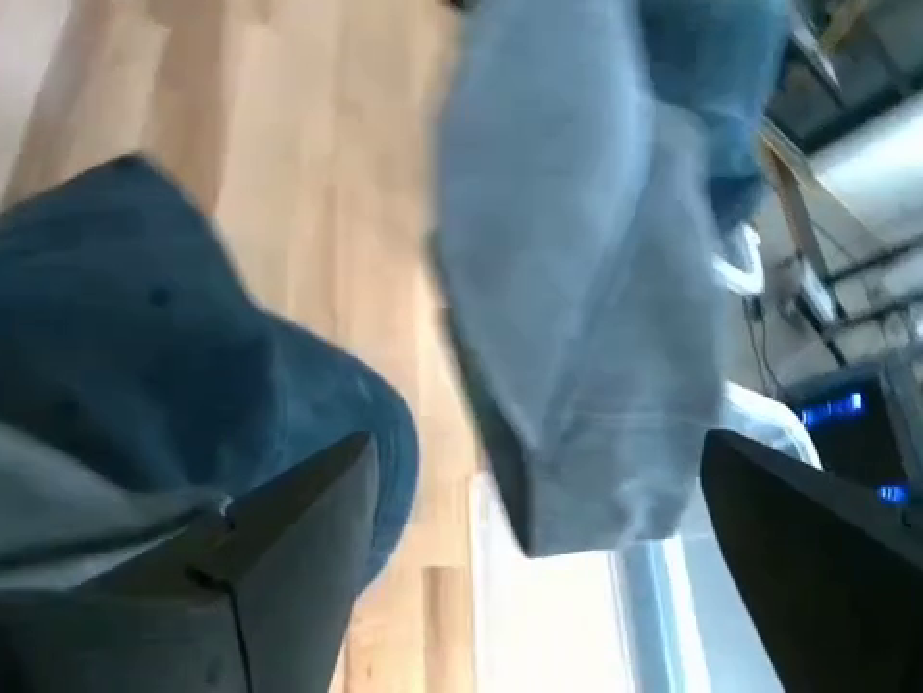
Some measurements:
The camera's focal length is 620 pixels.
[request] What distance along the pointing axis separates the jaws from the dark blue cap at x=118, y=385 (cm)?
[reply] Around 11.8 cm.
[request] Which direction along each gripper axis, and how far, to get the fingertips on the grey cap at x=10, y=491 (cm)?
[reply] Left by 15.5 cm / down by 4.9 cm / forward by 6.1 cm.
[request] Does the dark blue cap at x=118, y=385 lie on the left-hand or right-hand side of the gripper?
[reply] Left.
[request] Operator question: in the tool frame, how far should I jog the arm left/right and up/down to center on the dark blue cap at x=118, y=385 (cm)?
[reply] Left by 15.3 cm / down by 4.0 cm.
